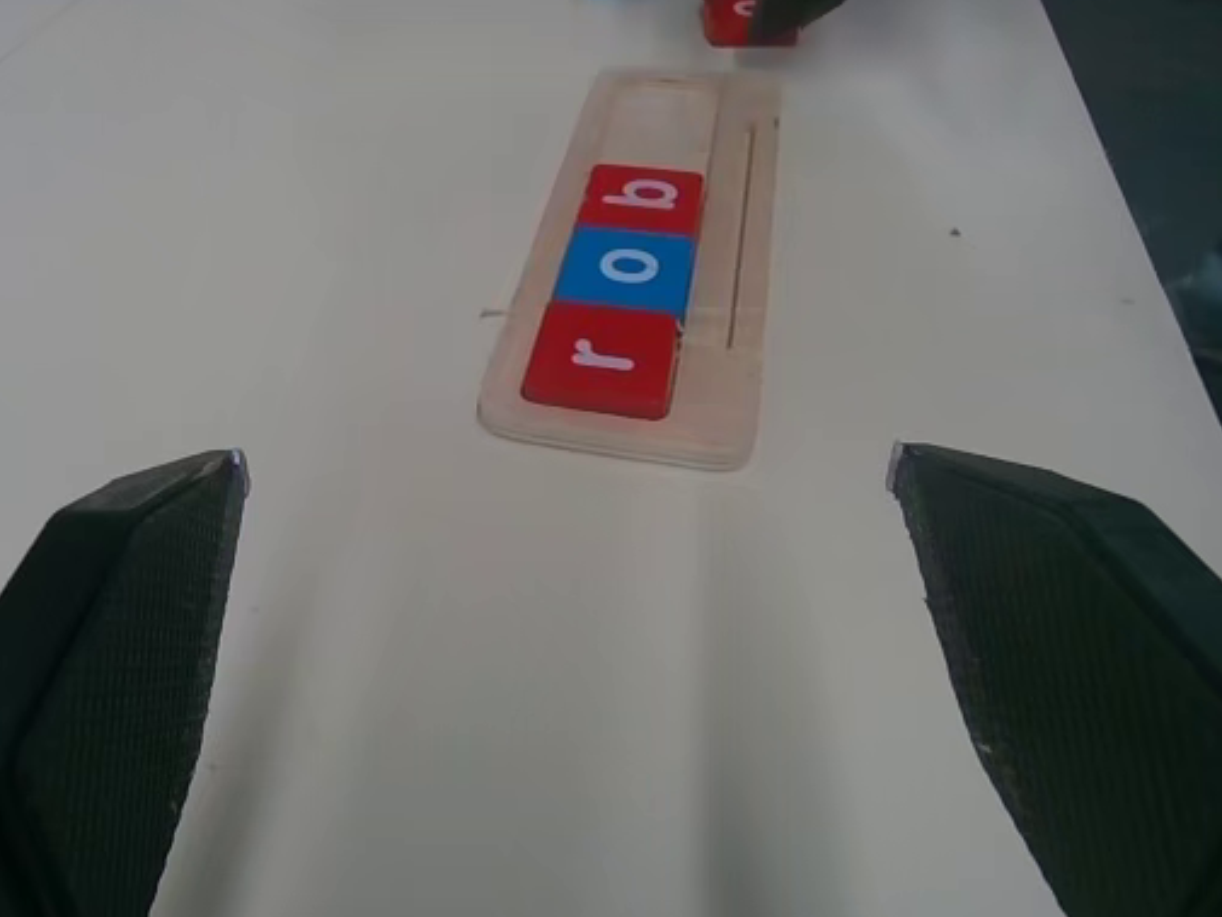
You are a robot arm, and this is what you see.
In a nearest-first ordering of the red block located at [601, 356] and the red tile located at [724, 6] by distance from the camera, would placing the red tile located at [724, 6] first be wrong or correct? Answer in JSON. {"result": "wrong"}
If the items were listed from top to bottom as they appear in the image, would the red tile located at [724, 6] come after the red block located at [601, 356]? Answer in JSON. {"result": "no"}
